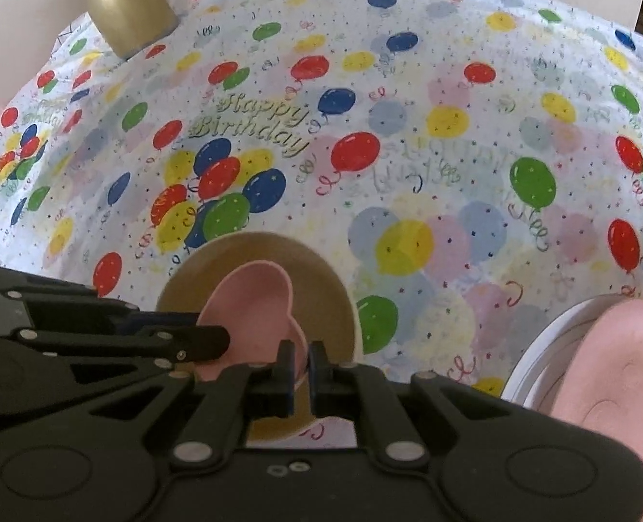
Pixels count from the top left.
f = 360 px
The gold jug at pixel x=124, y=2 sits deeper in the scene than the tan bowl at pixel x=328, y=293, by 254 millimetres.
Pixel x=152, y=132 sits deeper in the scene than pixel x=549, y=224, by 149 millimetres.
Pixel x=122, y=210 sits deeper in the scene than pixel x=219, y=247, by 166 millimetres.
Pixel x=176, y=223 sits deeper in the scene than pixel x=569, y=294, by 104 millimetres.
